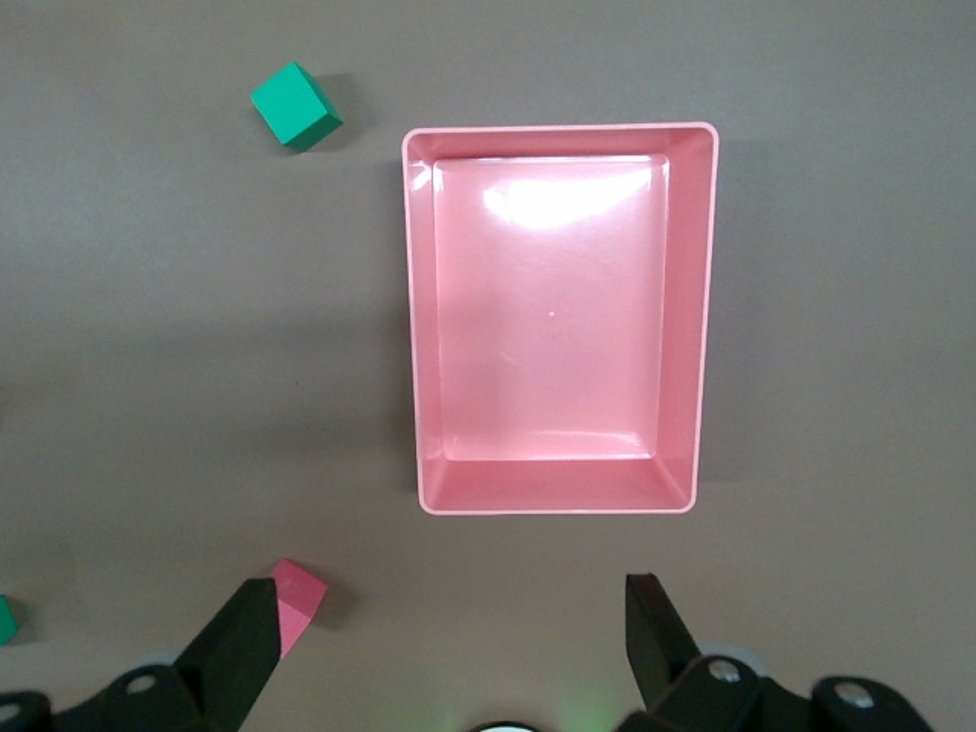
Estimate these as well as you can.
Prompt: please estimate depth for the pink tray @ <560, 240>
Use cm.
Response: About 56.0cm.

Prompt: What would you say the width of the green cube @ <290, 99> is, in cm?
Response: About 5.3cm, judging by the image.

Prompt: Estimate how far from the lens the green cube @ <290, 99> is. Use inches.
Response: Depth: 19.4in.

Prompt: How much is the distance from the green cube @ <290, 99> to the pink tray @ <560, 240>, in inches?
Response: approx 10.4in

